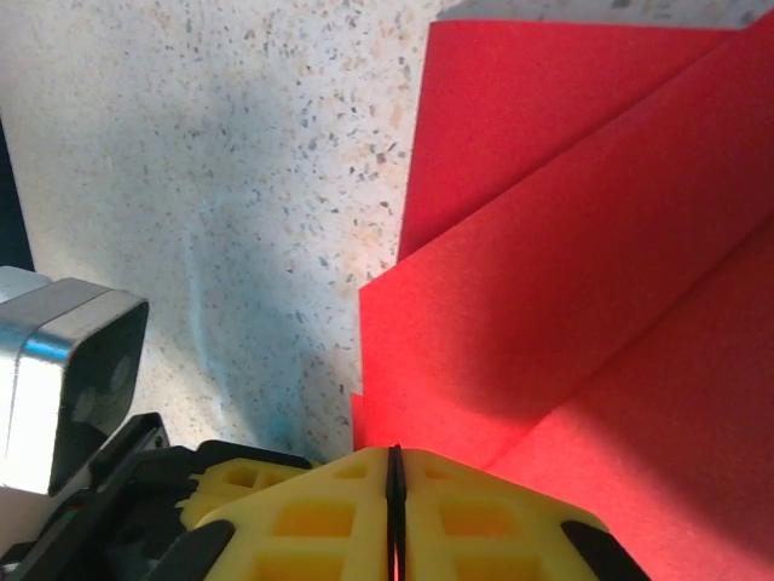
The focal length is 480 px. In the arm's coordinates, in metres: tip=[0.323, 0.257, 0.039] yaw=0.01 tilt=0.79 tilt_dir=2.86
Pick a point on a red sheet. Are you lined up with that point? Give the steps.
Red sheet: at (487, 327)
Where the gripper would land, going straight down: (477, 419)
Offset right in the picture: about 0.002 m
Offset up in the picture: about 0.024 m
Picture right, in the arm's axes = (cos(yaw), sin(yaw)) = (cos(0.01), sin(0.01)) = (1.000, 0.010)
Picture up, in the arm's axes = (-sin(yaw), cos(yaw)) = (-0.010, 1.000)
Move = offset right * picture right + offset up * picture up = 0.002 * (1.000, 0.010) + 0.024 * (-0.010, 1.000) = (0.002, 0.024) m
Target = tip + move = (0.323, 0.257) + (0.002, 0.024) = (0.325, 0.281) m
Length of the move = sqrt(0.002^2 + 0.024^2) = 0.024 m
Lined up (within 0.02 m)? 0.024 >= 0.02, so no
